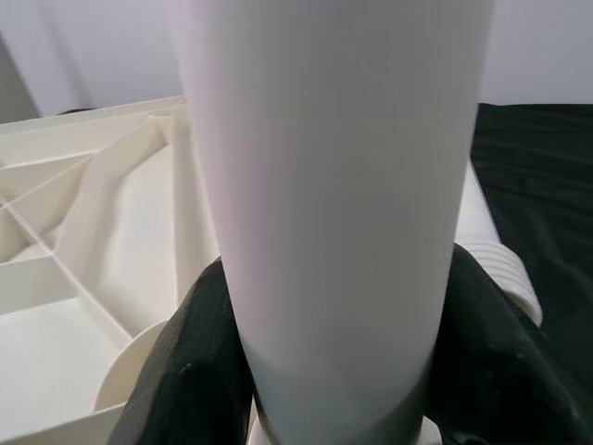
Question: Compare the surface at x=31, y=247 with the surface at x=40, y=286: which one is closer to the camera?
Answer: The surface at x=40, y=286

Question: 0.7 inches: is the surface at x=315, y=70 farther than that from the camera? Yes or no?
Answer: Yes

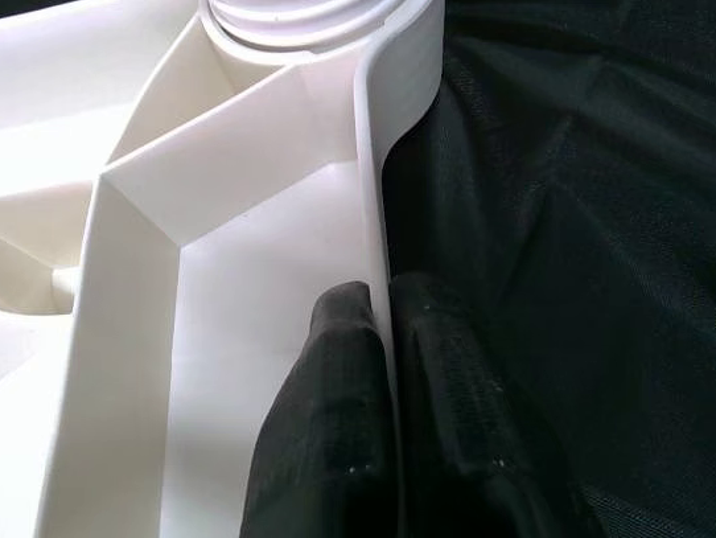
Question: Compare the surface at x=576, y=284 with the surface at x=184, y=242: which one is closer to the camera?
Answer: The surface at x=576, y=284

Question: 2 inches: is the surface at x=68, y=427 farther than that from the camera? Yes or no?
Answer: Yes

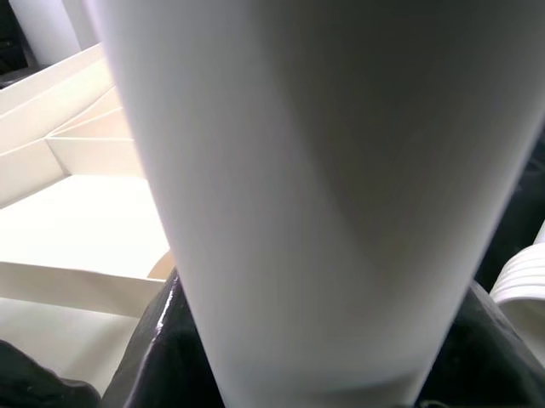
Question: Compare the surface at x=500, y=323 with the surface at x=421, y=36: which one is closer to the camera?
Answer: The surface at x=421, y=36

Question: 1 inch: is the surface at x=512, y=127 farther than that from the camera? Yes or no?
Answer: Yes

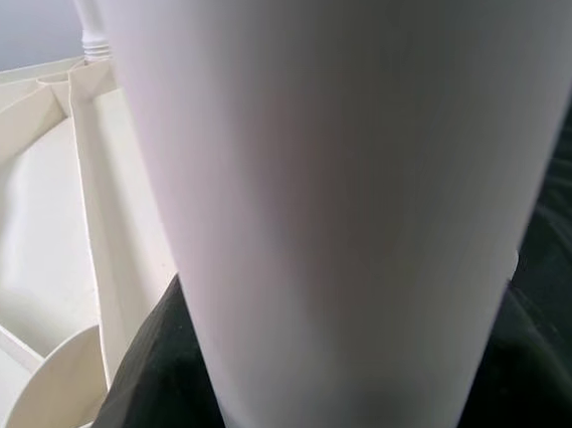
Question: Compare the surface at x=46, y=254 with the surface at x=303, y=336: which one is closer to the camera?
Answer: The surface at x=303, y=336

Question: 2.4 inches: is the surface at x=376, y=38 farther than that from the camera? Yes or no?
Answer: No

